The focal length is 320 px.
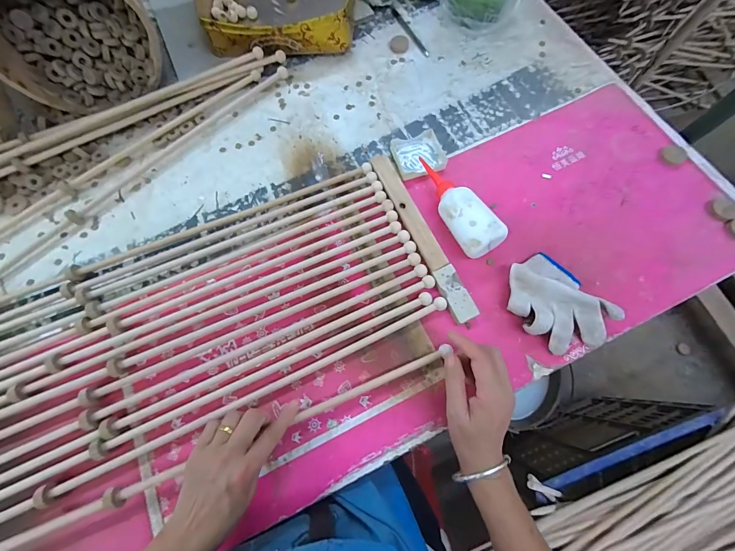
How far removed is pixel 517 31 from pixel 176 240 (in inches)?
28.24

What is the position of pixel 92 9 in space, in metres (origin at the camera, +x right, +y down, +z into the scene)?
(-0.434, -0.419, 0.497)

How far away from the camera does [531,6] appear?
24.28 inches

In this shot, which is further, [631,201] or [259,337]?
[631,201]

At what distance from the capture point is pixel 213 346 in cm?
43.9

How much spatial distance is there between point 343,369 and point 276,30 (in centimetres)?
56.4

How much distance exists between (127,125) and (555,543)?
103.9 cm

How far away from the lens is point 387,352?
43.1 centimetres

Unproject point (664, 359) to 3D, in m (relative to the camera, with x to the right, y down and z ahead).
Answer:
(0.972, 0.274, 1.030)

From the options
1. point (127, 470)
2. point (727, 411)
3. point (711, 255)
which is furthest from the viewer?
point (727, 411)

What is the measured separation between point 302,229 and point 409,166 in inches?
8.04

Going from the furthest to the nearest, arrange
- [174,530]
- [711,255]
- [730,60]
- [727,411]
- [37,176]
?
[730,60] → [727,411] → [37,176] → [711,255] → [174,530]

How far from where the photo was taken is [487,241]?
418 millimetres

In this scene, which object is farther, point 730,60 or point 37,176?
point 730,60

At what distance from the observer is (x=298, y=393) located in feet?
1.370

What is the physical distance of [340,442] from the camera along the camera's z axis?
0.399 meters

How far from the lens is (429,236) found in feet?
1.516

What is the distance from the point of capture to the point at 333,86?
576 mm

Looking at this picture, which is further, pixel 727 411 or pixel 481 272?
pixel 727 411

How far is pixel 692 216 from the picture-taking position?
0.470 metres

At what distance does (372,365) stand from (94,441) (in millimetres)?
355

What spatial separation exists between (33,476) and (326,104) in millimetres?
668

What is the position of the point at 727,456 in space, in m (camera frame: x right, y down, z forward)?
(0.647, 0.326, 0.566)
